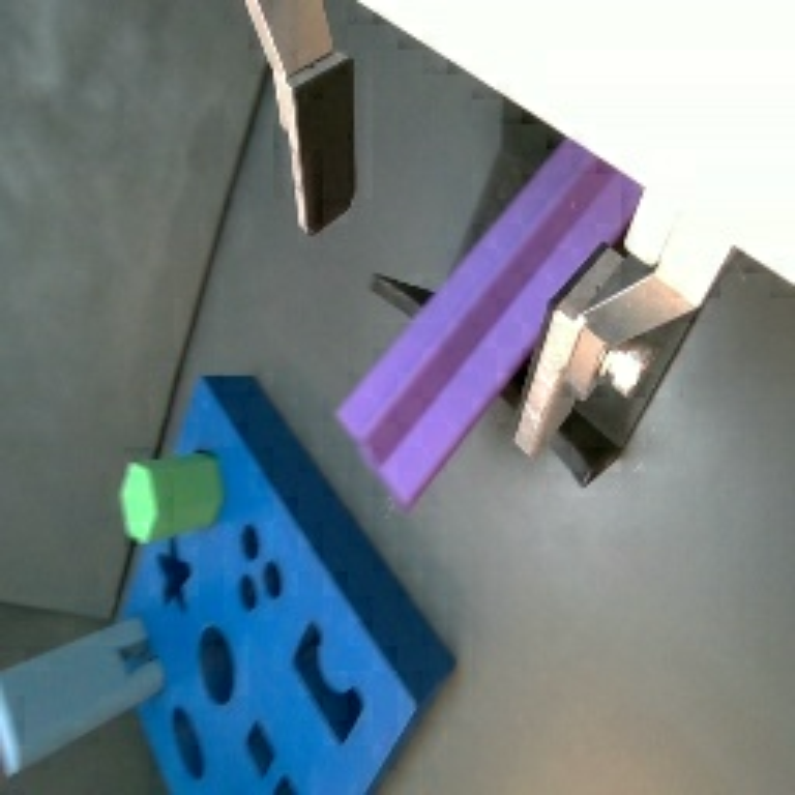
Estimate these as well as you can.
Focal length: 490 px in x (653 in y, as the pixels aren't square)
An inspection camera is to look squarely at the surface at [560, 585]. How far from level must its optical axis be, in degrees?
90
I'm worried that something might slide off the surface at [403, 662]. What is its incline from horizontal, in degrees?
90
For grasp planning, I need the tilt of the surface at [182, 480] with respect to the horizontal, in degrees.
90
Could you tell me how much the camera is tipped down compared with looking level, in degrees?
57
